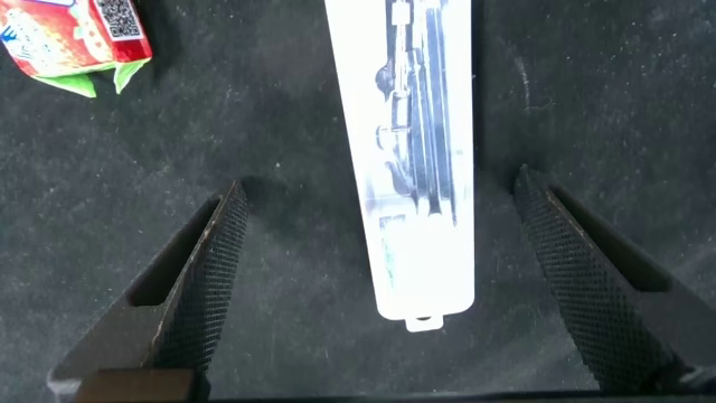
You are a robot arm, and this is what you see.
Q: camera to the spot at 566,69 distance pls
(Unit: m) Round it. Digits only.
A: 0.10
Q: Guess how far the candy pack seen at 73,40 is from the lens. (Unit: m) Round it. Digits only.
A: 0.09
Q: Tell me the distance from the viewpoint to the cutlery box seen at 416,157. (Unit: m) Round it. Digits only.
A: 0.10
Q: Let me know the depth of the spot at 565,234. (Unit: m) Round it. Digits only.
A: 0.09
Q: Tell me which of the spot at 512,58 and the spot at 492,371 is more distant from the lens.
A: spot at 492,371
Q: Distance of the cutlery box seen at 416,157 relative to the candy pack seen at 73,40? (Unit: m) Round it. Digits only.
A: 0.09
